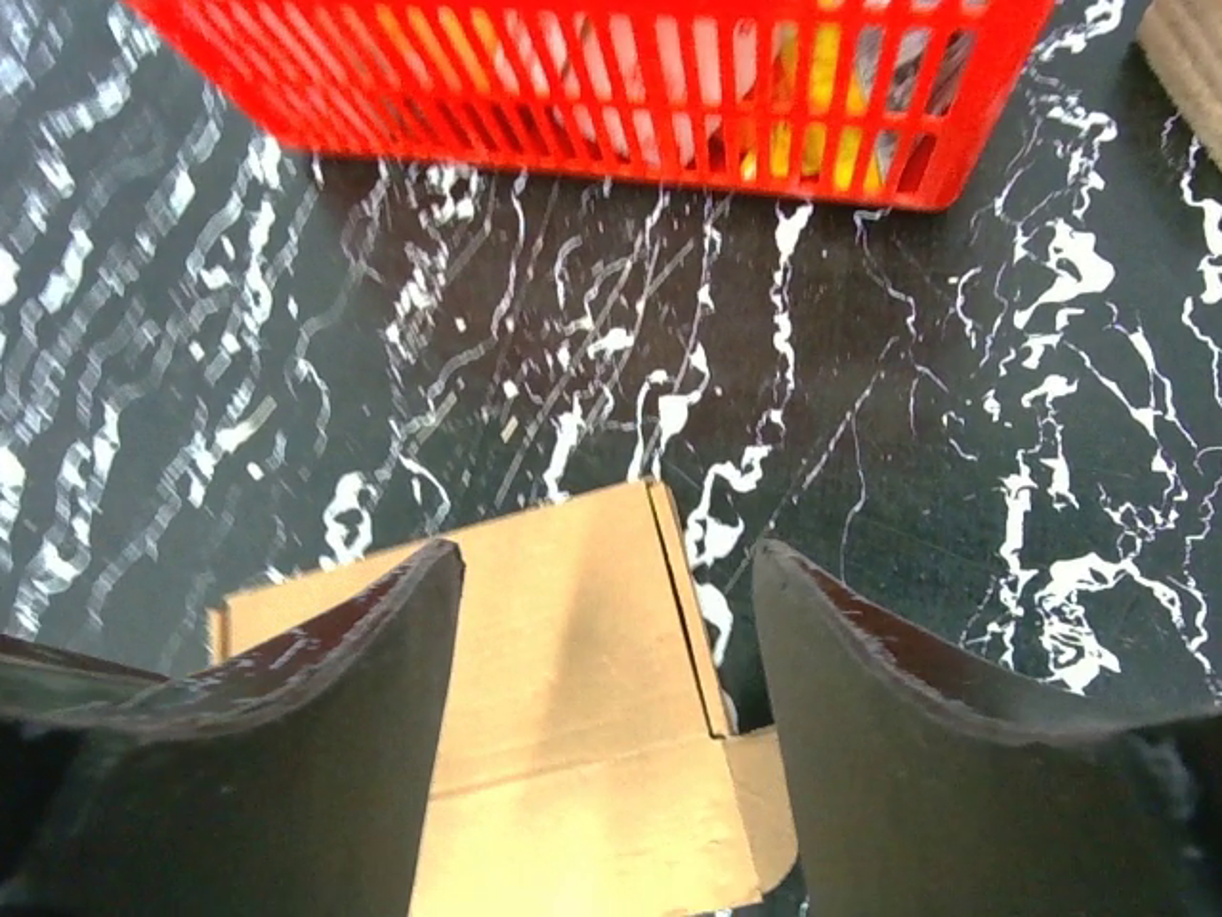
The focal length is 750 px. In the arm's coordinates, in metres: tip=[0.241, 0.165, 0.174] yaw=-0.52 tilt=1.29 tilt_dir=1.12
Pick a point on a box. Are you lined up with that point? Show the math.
Box: at (596, 788)
Spot straight below the gripper: (692, 653)
Offset right in the picture ≈ -0.033 m
Offset up in the picture ≈ -0.041 m
Picture right, in the arm's axes = (cos(yaw), sin(yaw)) = (cos(-0.52), sin(-0.52)) = (0.868, -0.497)
Picture up, in the arm's axes = (-sin(yaw), cos(yaw)) = (0.497, 0.868)
Move = offset right × picture right + offset up × picture up = -0.033 × (0.868, -0.497) + (-0.041) × (0.497, 0.868) = (-0.049, -0.019) m
Goal = tip + move = (0.241, 0.165) + (-0.049, -0.019) = (0.192, 0.146) m
Length of the move = √((-0.049)² + (-0.019)²) = 0.053 m
Lined up (within 0.02 m)? 0.053 ≥ 0.02, so no
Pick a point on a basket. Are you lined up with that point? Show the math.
Basket: at (663, 90)
Spot straight below the gripper: (692, 653)
Offset right in the picture ≈ 0.003 m
Offset up in the picture ≈ 0.222 m
Picture right, in the arm's axes = (cos(yaw), sin(yaw)) = (cos(-0.52), sin(-0.52)) = (0.868, -0.497)
Picture up, in the arm's axes = (-sin(yaw), cos(yaw)) = (0.497, 0.868)
Move = offset right × picture right + offset up × picture up = 0.003 × (0.868, -0.497) + 0.222 × (0.497, 0.868) = (0.113, 0.191) m
Goal = tip + move = (0.241, 0.165) + (0.113, 0.191) = (0.354, 0.356) m
Length of the move = √(0.113² + 0.191²) = 0.222 m
Lined up (within 0.02 m)? 0.222 ≥ 0.02, so no
